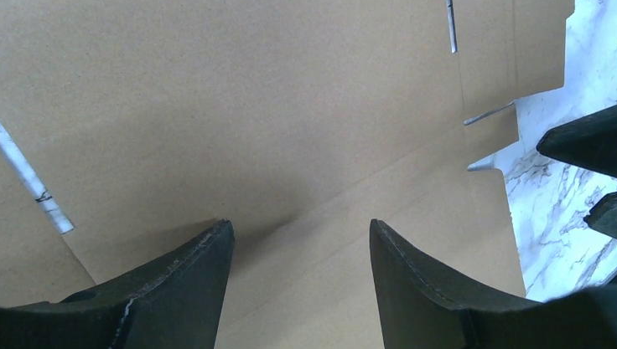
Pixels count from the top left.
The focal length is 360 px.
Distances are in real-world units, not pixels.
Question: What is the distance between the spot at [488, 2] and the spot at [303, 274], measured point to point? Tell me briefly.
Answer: roughly 180 mm

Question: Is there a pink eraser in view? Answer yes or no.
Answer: No

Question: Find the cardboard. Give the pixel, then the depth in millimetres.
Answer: [251, 127], 150 mm

